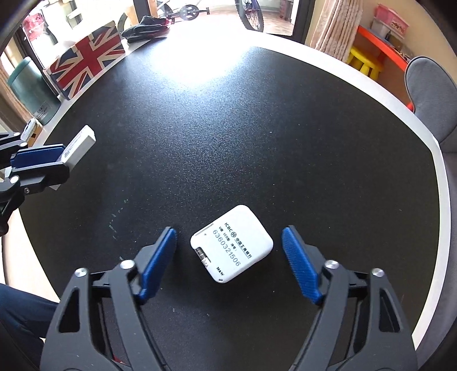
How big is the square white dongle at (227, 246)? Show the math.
Actual size ~ 4.7 cm
Endpoints: (202, 263), (262, 224)
Size in pixels = sqrt((262 - 202)**2 + (263 - 224)**2) = 72 px
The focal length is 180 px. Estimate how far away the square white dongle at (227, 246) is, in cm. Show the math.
Distance from the camera = focal length * actual size / size in pixels = 180 * 4.7 / 72 = 11.8 cm
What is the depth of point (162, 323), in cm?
9.4
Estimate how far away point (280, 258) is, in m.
0.11
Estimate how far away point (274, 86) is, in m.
0.18
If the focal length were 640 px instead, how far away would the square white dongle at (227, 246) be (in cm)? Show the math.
Distance from the camera = focal length * actual size / size in pixels = 640 * 4.7 / 72 = 41.8 cm
